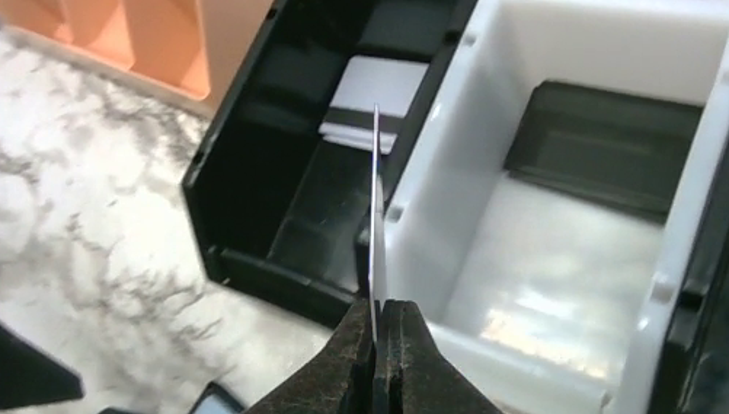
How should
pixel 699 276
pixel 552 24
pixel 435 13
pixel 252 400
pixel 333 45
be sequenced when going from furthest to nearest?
pixel 333 45 → pixel 252 400 → pixel 435 13 → pixel 552 24 → pixel 699 276

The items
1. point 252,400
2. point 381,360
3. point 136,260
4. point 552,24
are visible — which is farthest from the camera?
point 136,260

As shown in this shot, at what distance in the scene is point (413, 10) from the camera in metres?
0.34

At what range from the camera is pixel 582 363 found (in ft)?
0.94

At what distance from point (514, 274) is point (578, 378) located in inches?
3.08

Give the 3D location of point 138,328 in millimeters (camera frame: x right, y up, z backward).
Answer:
(-144, -79, -415)

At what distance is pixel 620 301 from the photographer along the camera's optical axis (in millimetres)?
288

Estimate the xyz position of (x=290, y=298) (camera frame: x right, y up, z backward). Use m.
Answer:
(-0.038, -0.048, -0.330)

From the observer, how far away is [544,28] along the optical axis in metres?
0.30

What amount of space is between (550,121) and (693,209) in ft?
0.40

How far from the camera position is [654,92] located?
30.2 centimetres

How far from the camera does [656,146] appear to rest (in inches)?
11.79

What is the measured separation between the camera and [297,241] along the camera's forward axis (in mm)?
382

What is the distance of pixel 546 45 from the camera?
308mm

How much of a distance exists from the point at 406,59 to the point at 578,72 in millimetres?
109

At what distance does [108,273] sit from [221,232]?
0.459 ft

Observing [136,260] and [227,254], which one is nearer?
[227,254]

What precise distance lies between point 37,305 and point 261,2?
0.878 feet

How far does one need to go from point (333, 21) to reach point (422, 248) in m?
0.17

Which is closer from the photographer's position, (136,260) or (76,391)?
(76,391)

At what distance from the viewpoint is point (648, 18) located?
10.16 inches

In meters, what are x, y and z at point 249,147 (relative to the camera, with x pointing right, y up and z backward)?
(-0.062, 0.032, -0.355)

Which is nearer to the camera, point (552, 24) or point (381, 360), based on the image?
point (381, 360)
